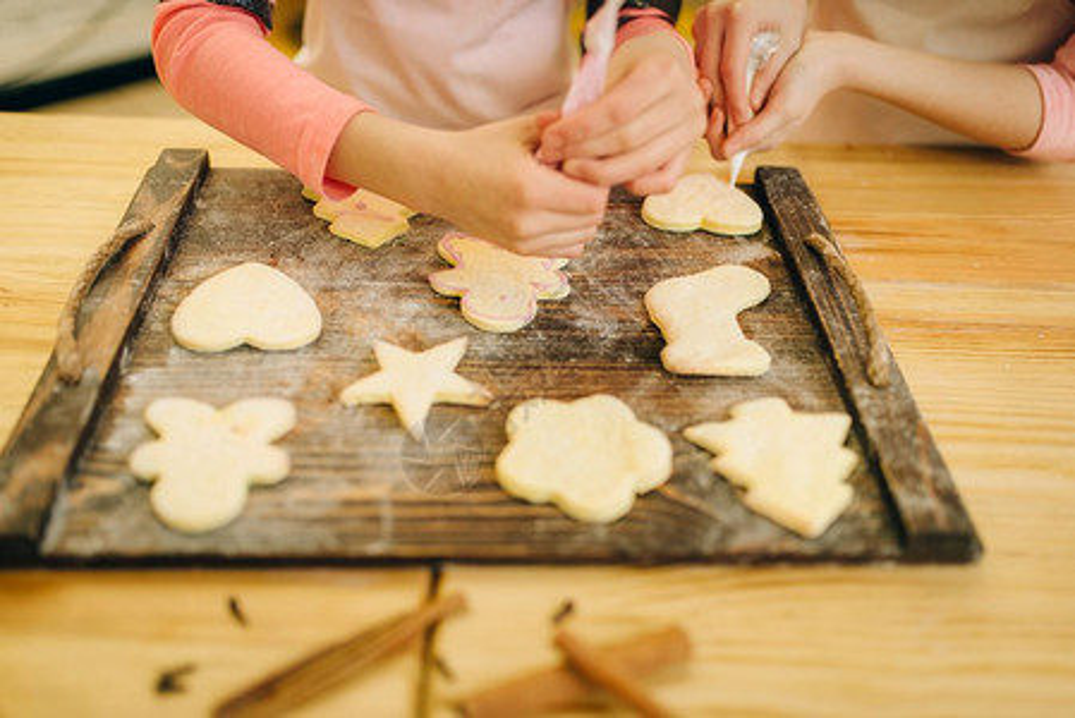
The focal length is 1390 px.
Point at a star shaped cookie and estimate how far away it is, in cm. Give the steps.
Location: (417, 384)
Endpoints: (343, 391), (484, 388)
Apparent size = sqrt((484 - 343)^2 + (391 - 388)^2) = 141 px
Actual size ≈ 7.2 cm
Depth = focal length * actual size / apparent size = 1390 * 7.2 / 141 = 71.0 cm
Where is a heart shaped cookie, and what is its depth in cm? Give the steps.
Location: (247, 312)
Endpoints: (173, 317), (317, 307)
Apparent size = sqrt((317 - 173)^2 + (317 - 307)^2) = 144 px
Actual size ≈ 7.7 cm
Depth = focal length * actual size / apparent size = 1390 * 7.7 / 144 = 74.3 cm
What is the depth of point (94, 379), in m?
0.69
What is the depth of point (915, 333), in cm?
80.0
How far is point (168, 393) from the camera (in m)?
0.71
